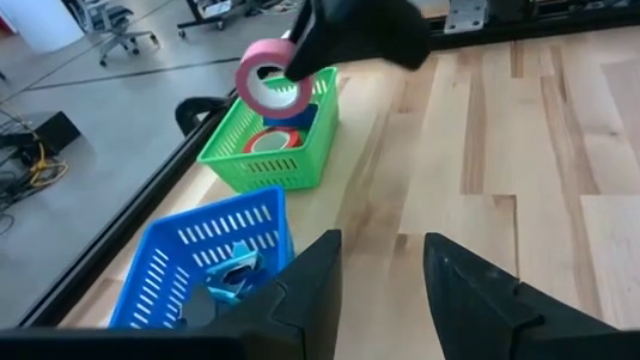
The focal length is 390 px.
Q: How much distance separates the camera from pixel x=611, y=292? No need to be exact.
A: 8 in
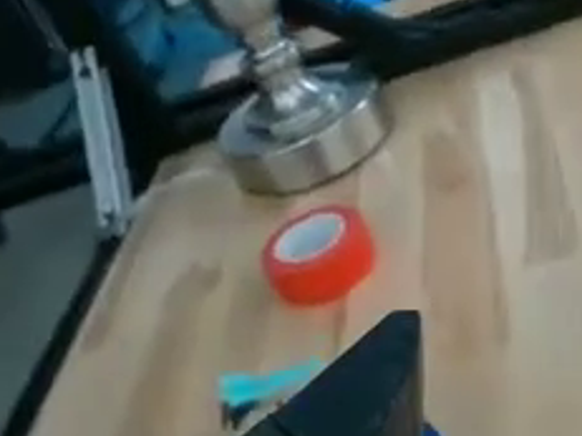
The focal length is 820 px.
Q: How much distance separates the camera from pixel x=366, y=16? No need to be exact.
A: 26 in
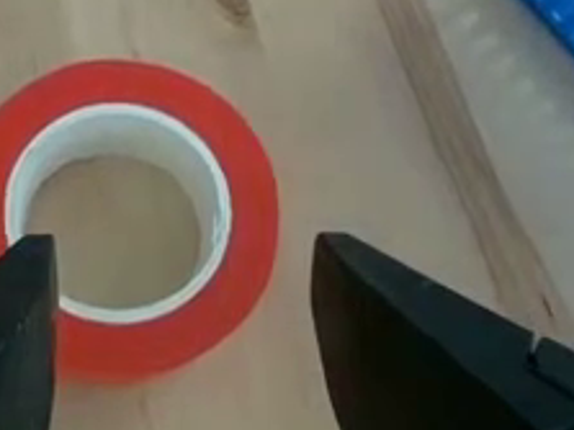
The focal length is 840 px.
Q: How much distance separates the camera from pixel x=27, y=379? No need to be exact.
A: 3 in
